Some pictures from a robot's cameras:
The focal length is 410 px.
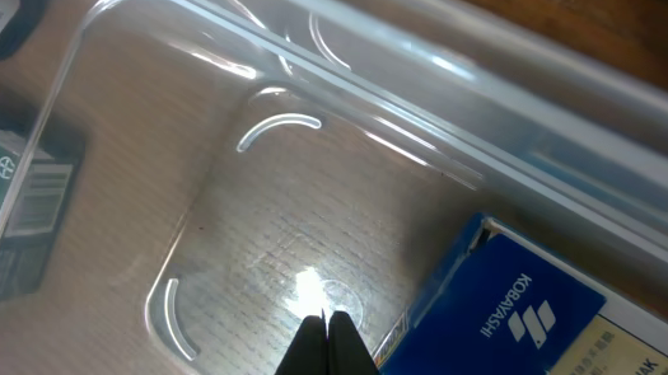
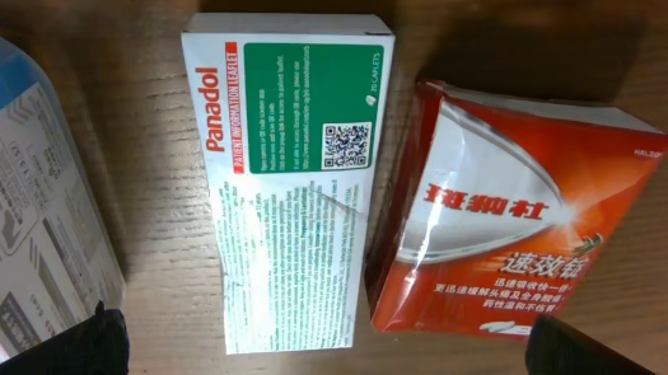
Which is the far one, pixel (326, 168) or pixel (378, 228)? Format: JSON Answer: {"estimate": "pixel (378, 228)"}
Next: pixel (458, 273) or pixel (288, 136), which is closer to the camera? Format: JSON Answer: {"estimate": "pixel (288, 136)"}
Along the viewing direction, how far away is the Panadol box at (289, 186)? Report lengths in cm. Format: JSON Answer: {"estimate_cm": 11.6}
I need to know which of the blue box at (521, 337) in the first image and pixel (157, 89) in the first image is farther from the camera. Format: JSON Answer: {"estimate": "pixel (157, 89) in the first image"}
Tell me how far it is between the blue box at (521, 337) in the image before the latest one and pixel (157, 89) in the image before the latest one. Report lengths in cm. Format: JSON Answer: {"estimate_cm": 14.5}
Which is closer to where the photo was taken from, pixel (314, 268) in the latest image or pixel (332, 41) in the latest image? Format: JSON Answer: {"estimate": "pixel (332, 41) in the latest image"}
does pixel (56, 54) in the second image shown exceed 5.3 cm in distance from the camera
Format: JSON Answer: {"estimate": true}
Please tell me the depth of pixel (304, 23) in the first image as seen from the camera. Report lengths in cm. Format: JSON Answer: {"estimate_cm": 14.0}
